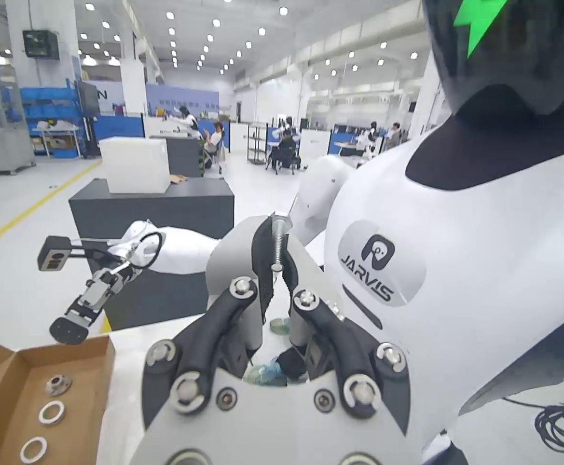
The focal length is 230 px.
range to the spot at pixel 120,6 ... 186.5in
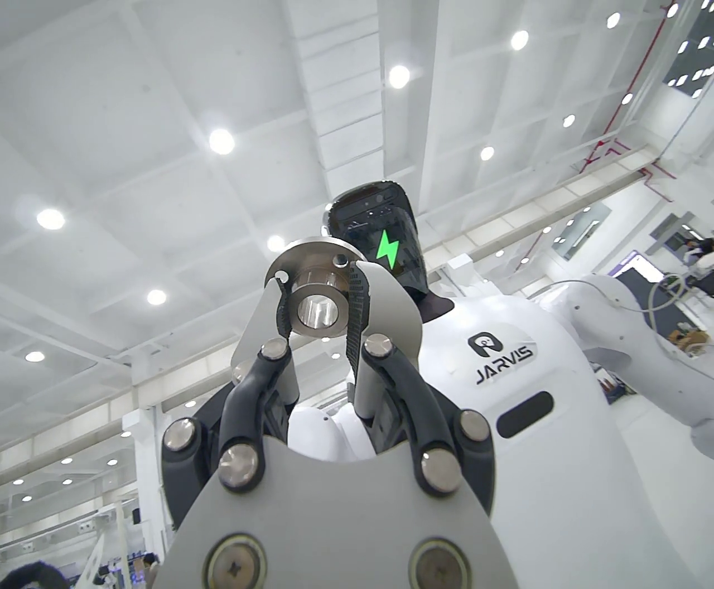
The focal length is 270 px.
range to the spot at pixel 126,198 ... 101.8in
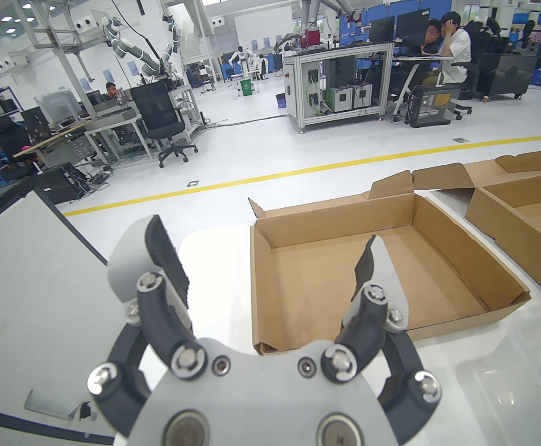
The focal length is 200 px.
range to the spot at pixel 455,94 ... 90.7in
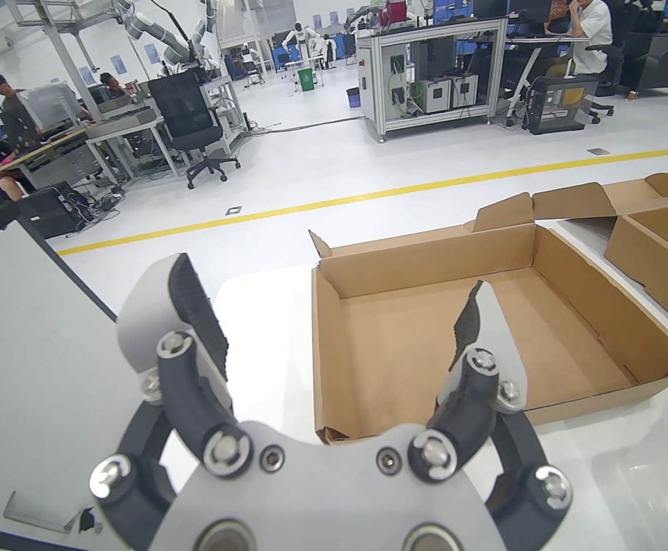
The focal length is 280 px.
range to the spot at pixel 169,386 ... 2.9in
